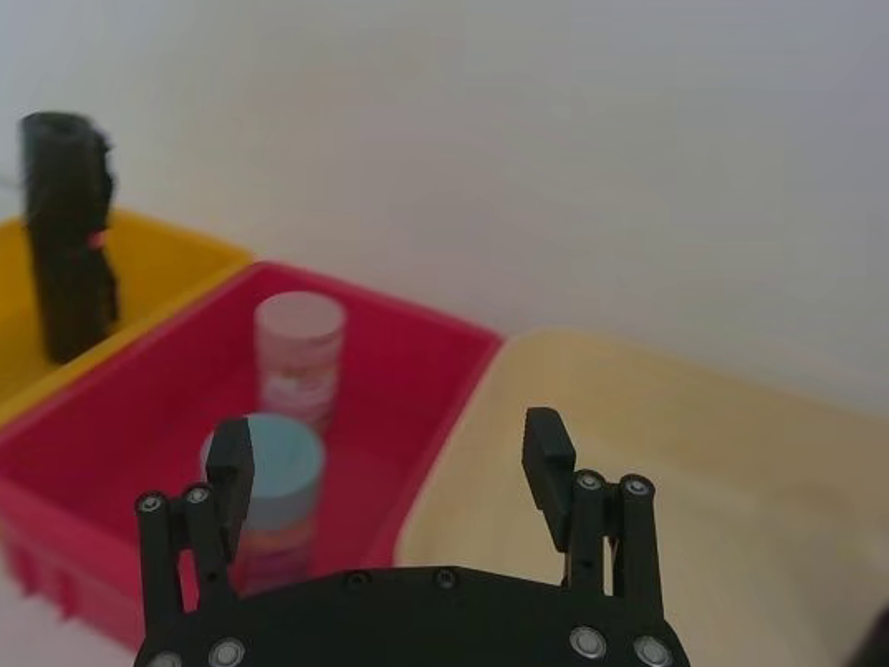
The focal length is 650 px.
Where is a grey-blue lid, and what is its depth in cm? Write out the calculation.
Location: (287, 449)
Endpoints: (285, 416), (285, 527)
Size in pixels = 527 - 416 = 111 px
True size ≈ 4.8 cm
Distance = focal length · true size / size in pixels = 650 · 4.8 / 111 = 28.1 cm
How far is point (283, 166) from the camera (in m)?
0.530
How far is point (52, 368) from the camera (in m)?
0.432
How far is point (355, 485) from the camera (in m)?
0.374
